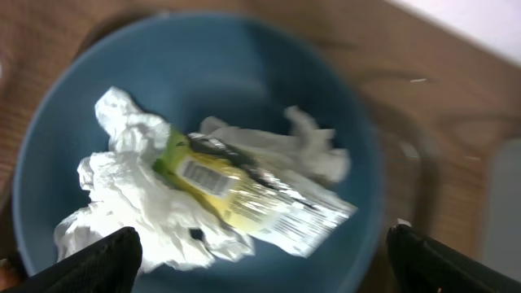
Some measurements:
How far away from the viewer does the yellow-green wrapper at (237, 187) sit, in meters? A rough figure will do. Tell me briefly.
I'd estimate 0.15 m.
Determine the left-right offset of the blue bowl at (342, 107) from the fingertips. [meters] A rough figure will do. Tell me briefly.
It's 0.05 m right.
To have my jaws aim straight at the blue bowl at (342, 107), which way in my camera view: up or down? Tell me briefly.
I'd say up.
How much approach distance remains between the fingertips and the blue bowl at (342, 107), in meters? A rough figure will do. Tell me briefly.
Approx. 0.10 m.
